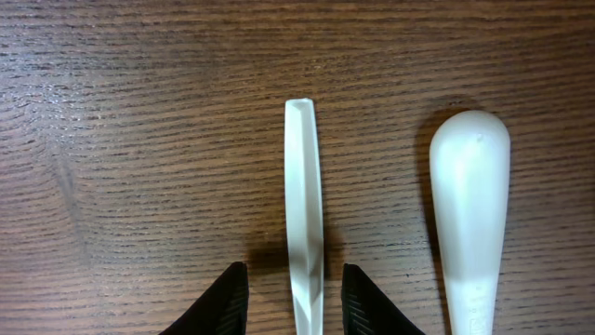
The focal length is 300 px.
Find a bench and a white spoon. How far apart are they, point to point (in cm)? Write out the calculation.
Bench: at (139, 140), depth ≈ 8.7 cm
White spoon: at (304, 186), depth ≈ 9.0 cm
Difference in the image plane ≈ 5.0 cm
Depth difference = 9.0 − 8.7 = 0.3 cm
Straight-line distance = √(difference in the image plane² + depth difference²) = √(5.0² + 0.3²) = 5.0 cm
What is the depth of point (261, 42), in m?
0.080
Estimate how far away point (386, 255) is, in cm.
10.0
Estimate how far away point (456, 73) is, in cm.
8.4
